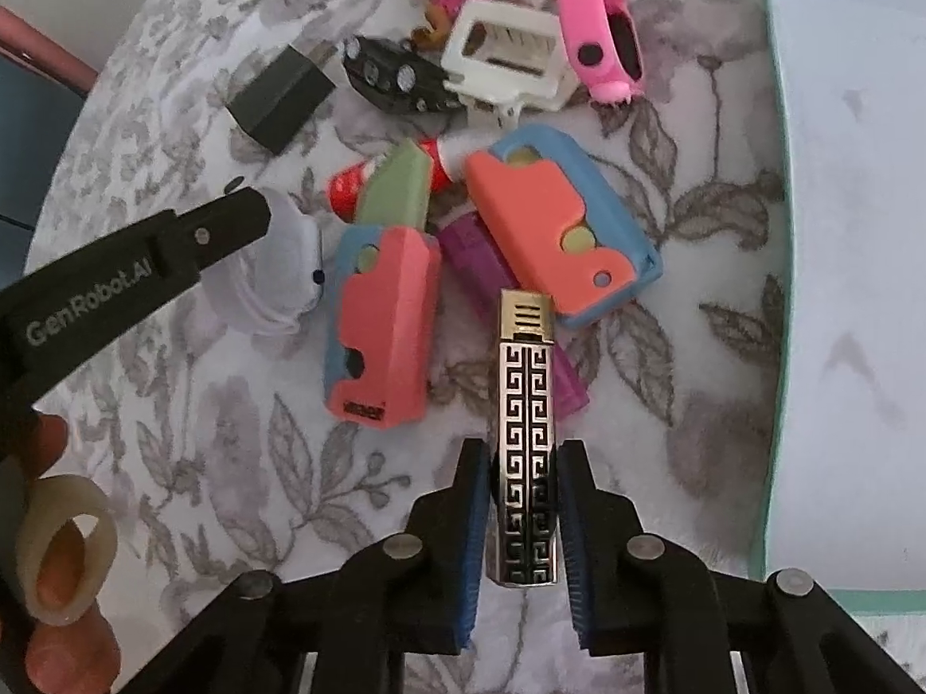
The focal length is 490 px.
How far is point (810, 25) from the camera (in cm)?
14.6
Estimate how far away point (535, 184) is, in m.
0.15
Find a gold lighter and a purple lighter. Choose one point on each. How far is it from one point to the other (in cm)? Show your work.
Gold lighter: at (523, 544), depth ≈ 10.6 cm
Purple lighter: at (466, 243), depth ≈ 17.1 cm
Offset in the image plane ≈ 8.2 cm
Depth offset = 17.1 - 10.6 = 6.5 cm
Distance = √(offset in the image plane² + depth offset²) = √(8.2² + 6.5²) = 10.5 cm
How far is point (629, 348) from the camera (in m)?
0.15
